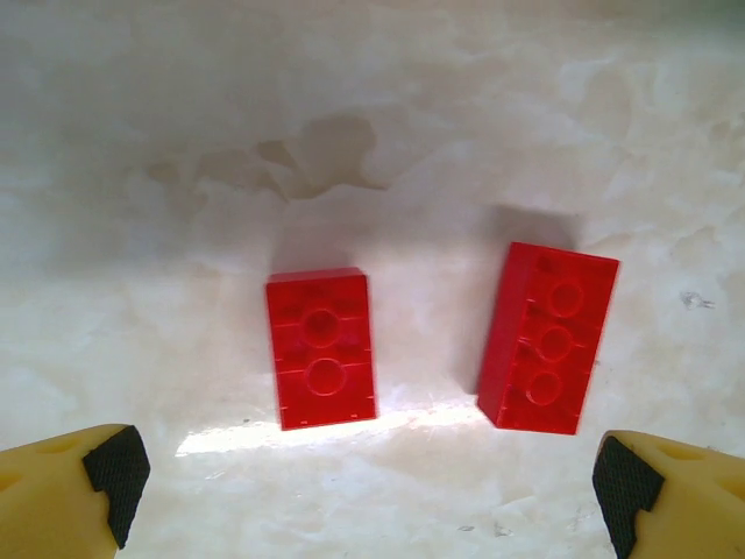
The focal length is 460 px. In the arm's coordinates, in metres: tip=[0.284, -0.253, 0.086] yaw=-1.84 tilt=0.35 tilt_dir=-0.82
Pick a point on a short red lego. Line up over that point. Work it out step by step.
Short red lego: at (320, 347)
Where the gripper would land: (336, 366)
Gap right in the picture ~ -0.005 m
Gap up in the picture ~ 0.007 m
Picture right, in the arm's axes = (cos(yaw), sin(yaw)) = (cos(-1.84), sin(-1.84)) = (-0.266, -0.964)
Picture up, in the arm's axes = (-sin(yaw), cos(yaw)) = (0.964, -0.266)
Move = gap right * picture right + gap up * picture up = -0.005 * (-0.266, -0.964) + 0.007 * (0.964, -0.266) = (0.008, 0.003) m
Goal = tip + move = (0.284, -0.253) + (0.008, 0.003) = (0.292, -0.250) m
Length of the move = sqrt(0.008**2 + 0.003**2) = 0.009 m
Lined up before the move (within 0.02 m)? 0.009 < 0.02, so yes
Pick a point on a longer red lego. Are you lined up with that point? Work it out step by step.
Longer red lego: at (547, 338)
Where the gripper would land: (336, 366)
Gap right in the picture ~ 0.073 m
Gap up in the picture ~ 0.007 m
Picture right, in the arm's axes = (cos(yaw), sin(yaw)) = (cos(-1.84), sin(-1.84)) = (-0.266, -0.964)
Picture up, in the arm's axes = (-sin(yaw), cos(yaw)) = (0.964, -0.266)
Move = gap right * picture right + gap up * picture up = 0.073 * (-0.266, -0.964) + 0.007 * (0.964, -0.266) = (-0.013, -0.072) m
Goal = tip + move = (0.284, -0.253) + (-0.013, -0.072) = (0.271, -0.325) m
Length of the move = sqrt((-0.013)**2 + (-0.072)**2) = 0.073 m
Lined up (within 0.02 m)? 0.073 >= 0.02, so no
